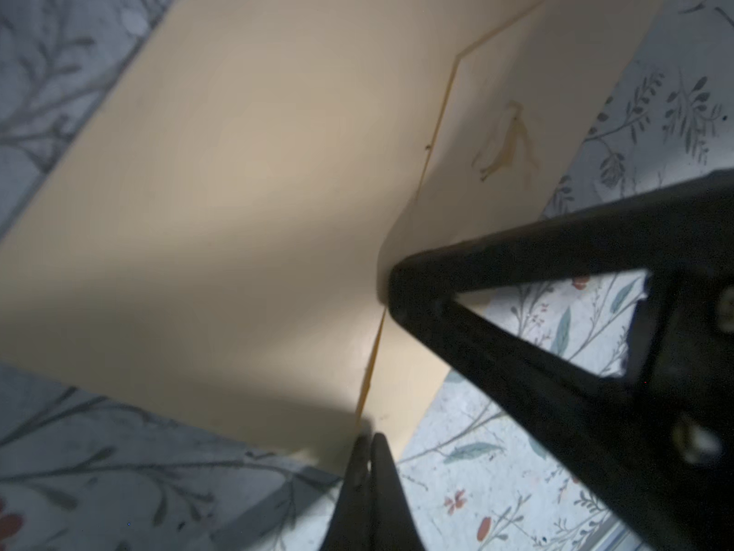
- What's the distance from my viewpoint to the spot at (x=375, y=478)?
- About 7.5 cm
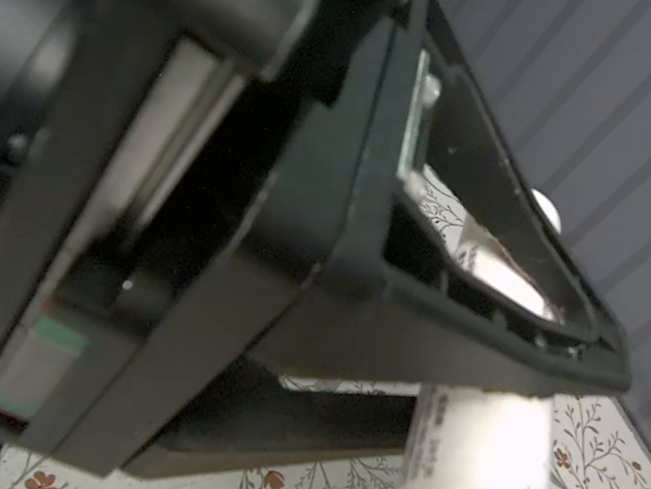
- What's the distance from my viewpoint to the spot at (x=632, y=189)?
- About 55.9 cm
